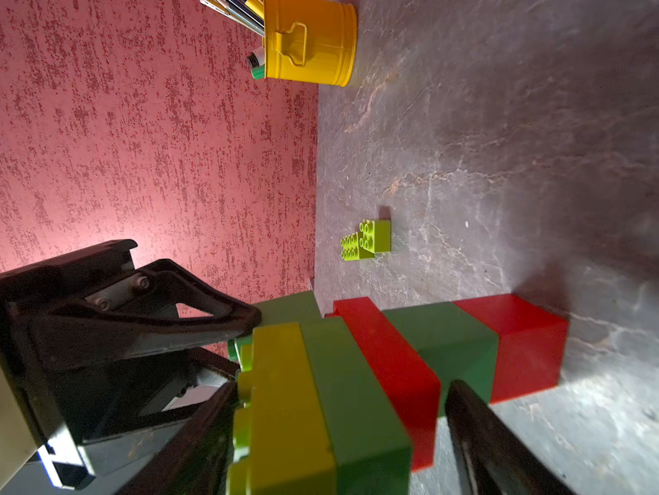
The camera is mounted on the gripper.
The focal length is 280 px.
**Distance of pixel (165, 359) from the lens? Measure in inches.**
6.6 inches

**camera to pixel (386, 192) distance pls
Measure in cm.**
29.2 centimeters

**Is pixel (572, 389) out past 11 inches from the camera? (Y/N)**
N

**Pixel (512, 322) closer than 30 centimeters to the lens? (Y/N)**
Y

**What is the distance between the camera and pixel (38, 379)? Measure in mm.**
121 millimeters

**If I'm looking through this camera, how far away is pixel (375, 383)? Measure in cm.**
8.5 centimeters

